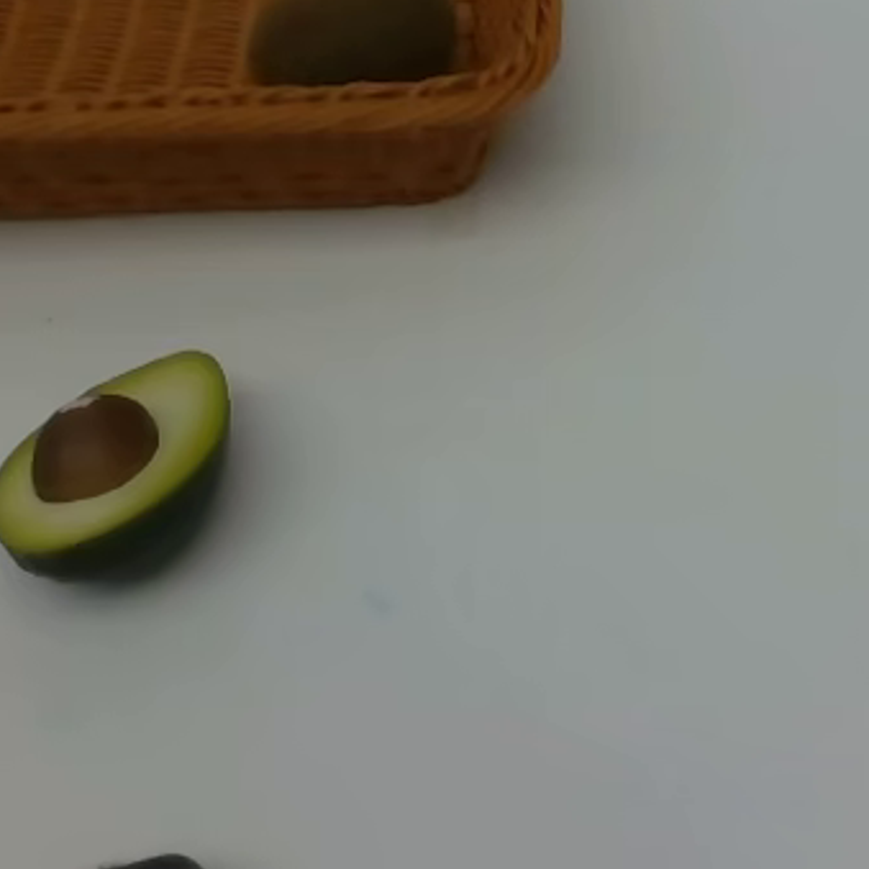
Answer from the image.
[request] Measure how far the halved avocado is from the gripper's fingertips.
[reply] 336 millimeters
